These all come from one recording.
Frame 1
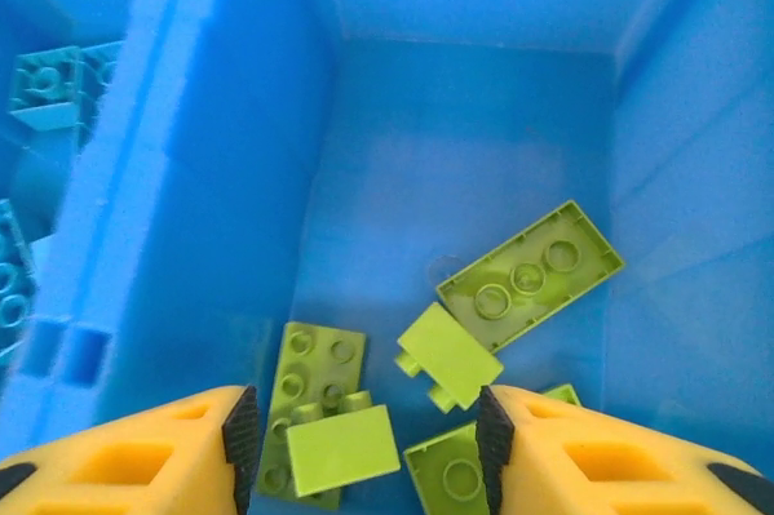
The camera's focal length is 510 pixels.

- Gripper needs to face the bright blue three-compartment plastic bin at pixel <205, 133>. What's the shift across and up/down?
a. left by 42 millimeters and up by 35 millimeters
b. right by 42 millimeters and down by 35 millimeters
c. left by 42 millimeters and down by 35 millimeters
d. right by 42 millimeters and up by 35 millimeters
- a
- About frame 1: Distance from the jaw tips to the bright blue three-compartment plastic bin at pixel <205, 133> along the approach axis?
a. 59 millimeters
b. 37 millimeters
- a
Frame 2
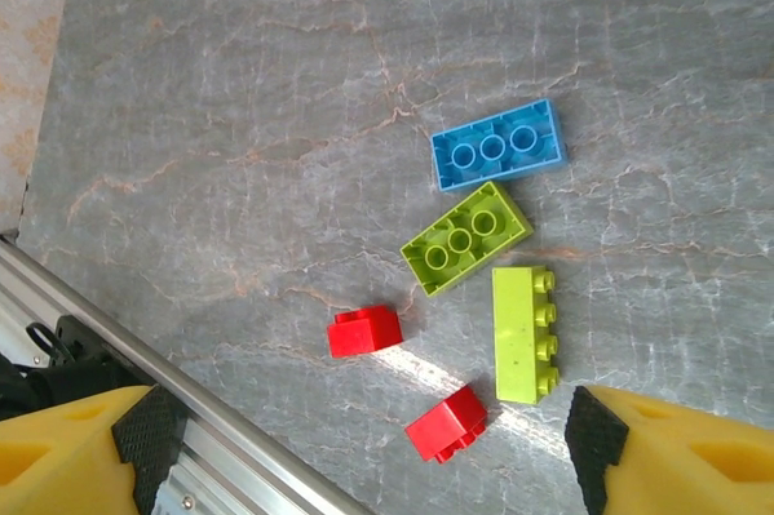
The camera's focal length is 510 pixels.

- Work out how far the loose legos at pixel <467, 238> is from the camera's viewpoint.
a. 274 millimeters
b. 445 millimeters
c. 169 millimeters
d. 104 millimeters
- a
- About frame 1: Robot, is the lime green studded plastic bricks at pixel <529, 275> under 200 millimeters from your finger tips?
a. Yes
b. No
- a
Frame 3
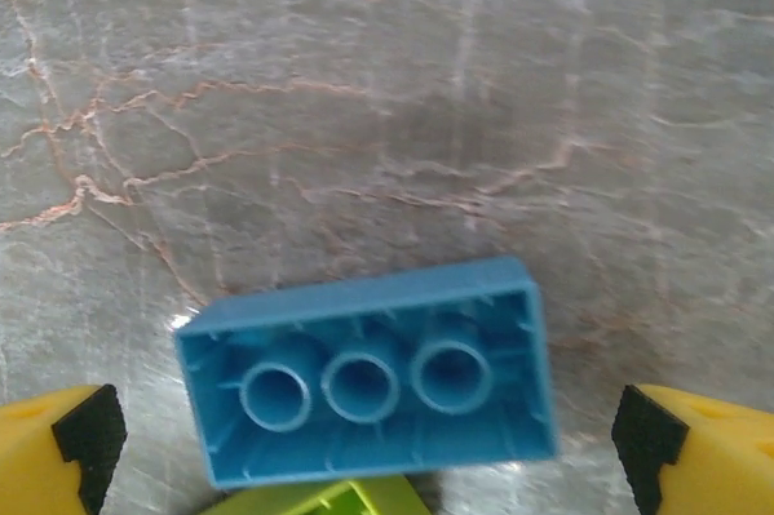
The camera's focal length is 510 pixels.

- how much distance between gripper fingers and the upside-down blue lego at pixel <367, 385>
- 4 millimeters.
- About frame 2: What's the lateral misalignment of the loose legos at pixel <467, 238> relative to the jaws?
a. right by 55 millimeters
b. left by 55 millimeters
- a
